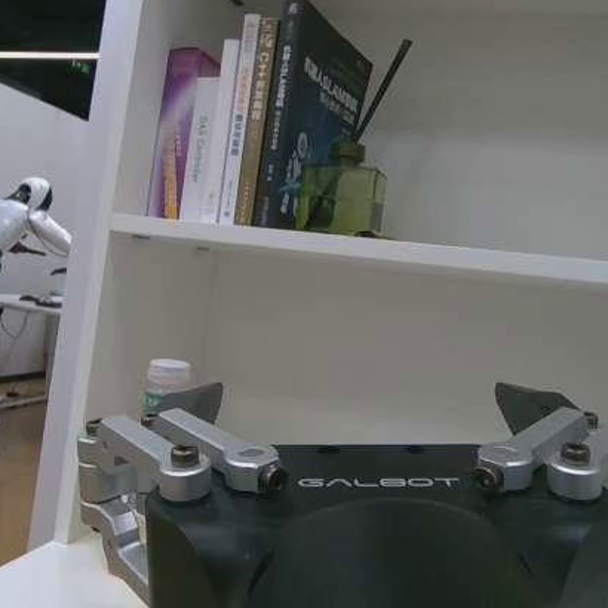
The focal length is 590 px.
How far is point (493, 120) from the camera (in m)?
0.74
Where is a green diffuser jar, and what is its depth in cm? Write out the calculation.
Location: (343, 192)
Opposite edges: (302, 182), (385, 192)
Span in pixels = √((385 − 302)² + (192 − 182)²) = 84 px
Actual span ≈ 9.5 cm
Distance from the camera = focal length × actual span / span in pixels = 590 × 9.5 / 84 = 66.7 cm
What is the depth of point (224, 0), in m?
0.78
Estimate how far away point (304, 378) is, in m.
0.79
